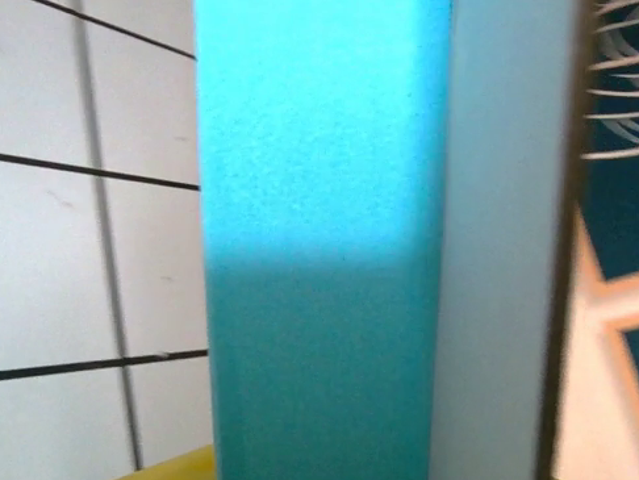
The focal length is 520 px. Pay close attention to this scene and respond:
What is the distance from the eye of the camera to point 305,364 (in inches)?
2.28

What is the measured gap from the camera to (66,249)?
24.2cm

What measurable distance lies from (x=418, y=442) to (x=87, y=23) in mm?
318

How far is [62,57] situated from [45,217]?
0.10 metres

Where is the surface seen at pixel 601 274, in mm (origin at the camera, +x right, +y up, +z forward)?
(255, -31, 470)

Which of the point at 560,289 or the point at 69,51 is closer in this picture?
the point at 560,289

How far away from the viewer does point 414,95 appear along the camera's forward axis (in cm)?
5.6

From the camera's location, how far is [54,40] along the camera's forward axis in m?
0.28

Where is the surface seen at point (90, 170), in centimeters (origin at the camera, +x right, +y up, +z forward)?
(-11.8, 3.6, 26.8)

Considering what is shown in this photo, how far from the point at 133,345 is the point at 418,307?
22.0 centimetres

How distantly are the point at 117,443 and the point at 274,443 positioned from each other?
0.20 m

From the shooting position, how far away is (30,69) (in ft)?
0.87

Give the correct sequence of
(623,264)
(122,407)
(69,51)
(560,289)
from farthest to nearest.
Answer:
(623,264), (69,51), (122,407), (560,289)

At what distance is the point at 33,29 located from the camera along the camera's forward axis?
0.27m

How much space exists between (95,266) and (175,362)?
0.06 meters

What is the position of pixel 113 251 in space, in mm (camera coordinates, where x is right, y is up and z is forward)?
(-104, -6, 259)

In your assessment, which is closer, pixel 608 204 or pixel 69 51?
pixel 69 51

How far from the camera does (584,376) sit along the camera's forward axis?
470mm

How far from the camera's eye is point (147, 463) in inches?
9.09

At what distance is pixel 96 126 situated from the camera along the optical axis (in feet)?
0.92

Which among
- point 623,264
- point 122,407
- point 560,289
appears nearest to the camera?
point 560,289

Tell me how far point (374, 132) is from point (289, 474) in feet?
0.13

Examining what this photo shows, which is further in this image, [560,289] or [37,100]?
[37,100]
